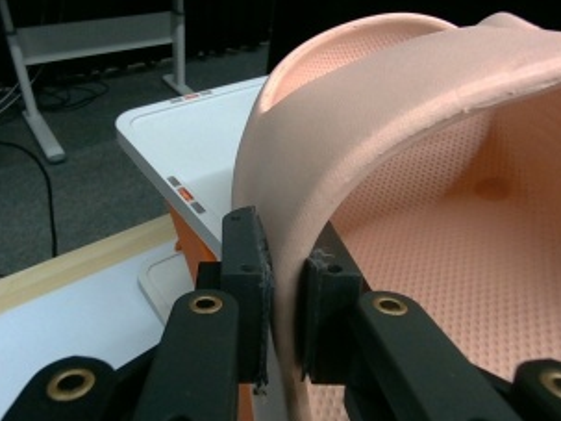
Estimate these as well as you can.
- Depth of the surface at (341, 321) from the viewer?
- Approx. 3 inches
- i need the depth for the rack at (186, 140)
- Approx. 10 inches
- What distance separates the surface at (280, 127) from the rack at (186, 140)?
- Approx. 6 inches
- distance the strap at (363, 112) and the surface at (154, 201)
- Approx. 57 inches
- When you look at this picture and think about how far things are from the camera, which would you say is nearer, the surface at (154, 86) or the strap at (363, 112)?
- The strap at (363, 112)
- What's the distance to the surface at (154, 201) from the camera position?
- Approx. 57 inches
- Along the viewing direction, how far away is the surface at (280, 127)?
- Approx. 4 inches
